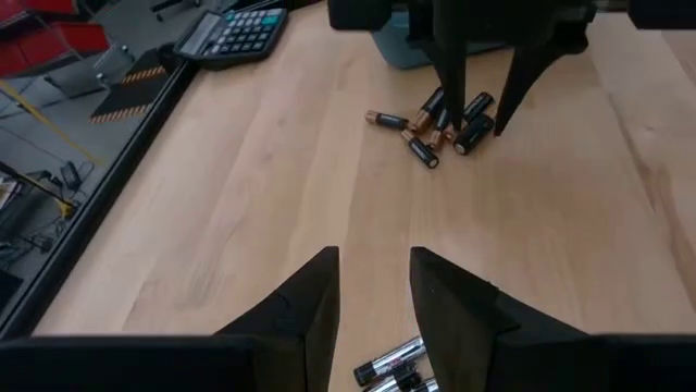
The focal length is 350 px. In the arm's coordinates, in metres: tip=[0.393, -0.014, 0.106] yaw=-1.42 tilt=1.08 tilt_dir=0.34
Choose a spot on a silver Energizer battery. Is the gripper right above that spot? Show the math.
Silver Energizer battery: at (381, 366)
Spot straight below the gripper: (441, 360)
Gap right in the picture ~ -0.032 m
Gap up in the picture ~ -0.002 m
Picture right, in the arm's axes = (cos(yaw), sin(yaw)) = (cos(-1.42), sin(-1.42)) = (0.150, -0.989)
Picture up, in the arm's axes = (-sin(yaw), cos(yaw)) = (0.989, 0.150)
Move = gap right * picture right + gap up * picture up = -0.032 * (0.150, -0.989) + (-0.002) * (0.989, 0.150) = (-0.007, 0.031) m
New position = tip + move = (0.393, -0.014) + (-0.007, 0.031) = (0.386, 0.017) m
Distance to move = sqrt((-0.007)**2 + 0.031**2) = 0.032 m
Lined up (within 0.02 m)? 0.032 >= 0.02, so no
